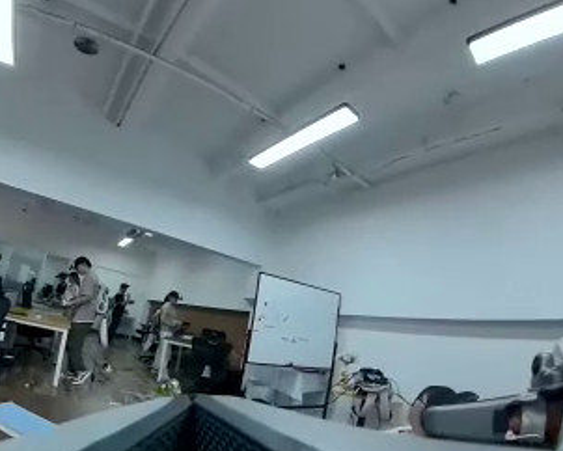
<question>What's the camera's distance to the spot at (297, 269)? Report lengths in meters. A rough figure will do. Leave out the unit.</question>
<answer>4.1</answer>
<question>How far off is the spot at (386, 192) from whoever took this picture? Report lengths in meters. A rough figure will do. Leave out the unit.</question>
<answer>3.5</answer>
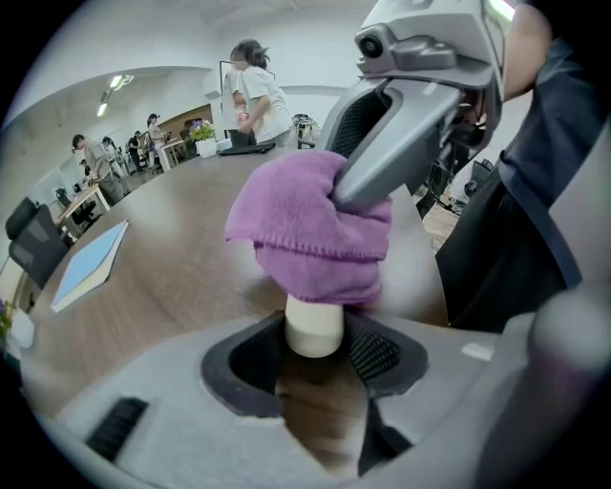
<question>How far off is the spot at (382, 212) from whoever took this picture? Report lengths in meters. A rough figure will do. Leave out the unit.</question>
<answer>0.1</answer>
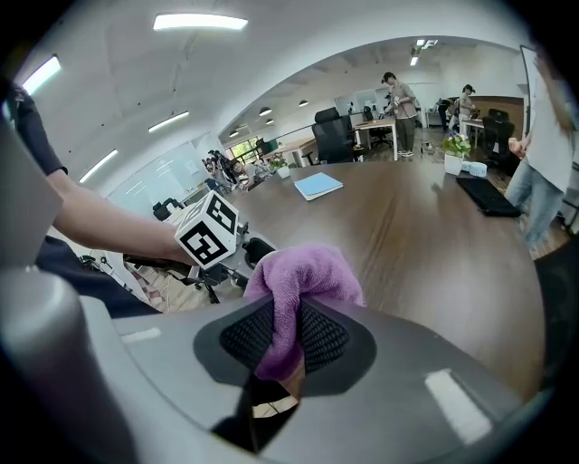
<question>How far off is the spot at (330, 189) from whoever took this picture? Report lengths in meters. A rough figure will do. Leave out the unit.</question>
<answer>0.5</answer>
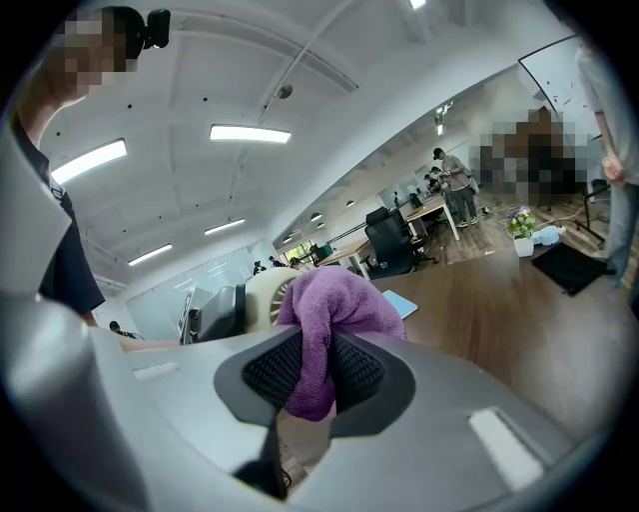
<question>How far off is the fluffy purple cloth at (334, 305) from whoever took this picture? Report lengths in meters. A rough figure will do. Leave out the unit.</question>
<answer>0.1</answer>
